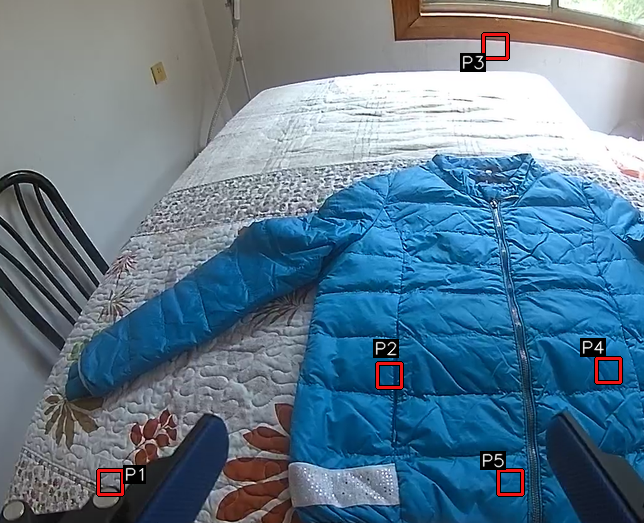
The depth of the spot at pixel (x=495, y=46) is 1.590m.
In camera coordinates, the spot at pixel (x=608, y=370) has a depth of 0.292m.
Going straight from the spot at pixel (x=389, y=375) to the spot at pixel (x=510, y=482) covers 0.156m.
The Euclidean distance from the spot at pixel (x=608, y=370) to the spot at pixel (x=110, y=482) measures 0.570m.
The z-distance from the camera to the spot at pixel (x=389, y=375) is 0.361m.
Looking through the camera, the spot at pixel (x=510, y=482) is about 0.251m away.
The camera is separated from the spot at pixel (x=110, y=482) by 0.359m.
